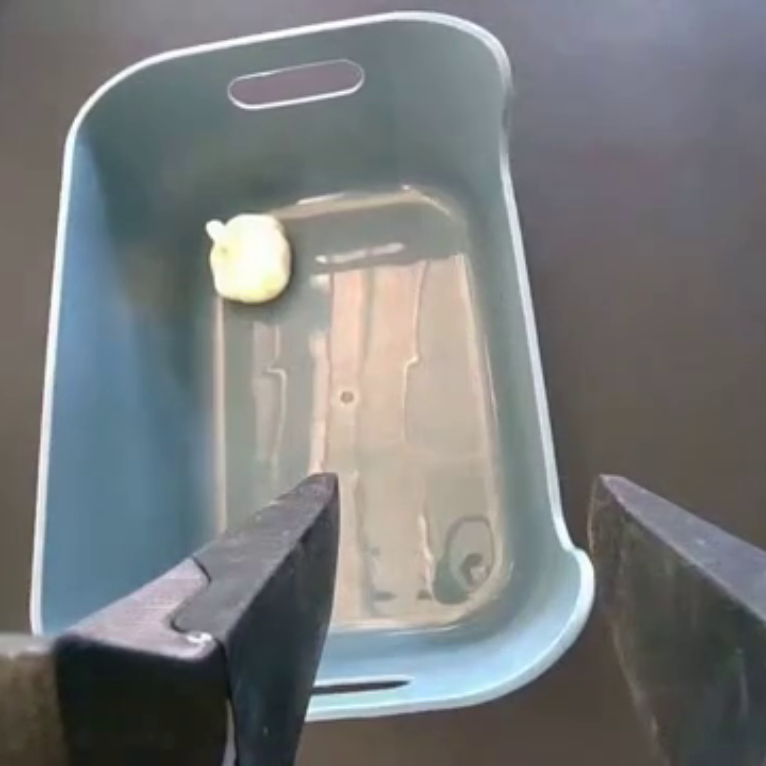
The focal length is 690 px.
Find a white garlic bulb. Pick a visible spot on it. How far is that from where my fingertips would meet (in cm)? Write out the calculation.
Where the fingertips would meet: at (467, 511), depth ≈ 11.0 cm
White garlic bulb: at (250, 256), depth ≈ 26.5 cm
Ahead = object depth - fingertip depth = 26.5 - 11.0 = 15.5 cm
Right of the fingertips ≈ -6.9 cm
Down from the fingertips ≈ -7.1 cm
Total distance = √(ahead² + right² + down²) = √(15.5² + (-6.9)² + (-7.1)²) = 18.4 cm
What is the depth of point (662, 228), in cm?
27.0
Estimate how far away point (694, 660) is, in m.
0.074
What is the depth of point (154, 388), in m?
0.244
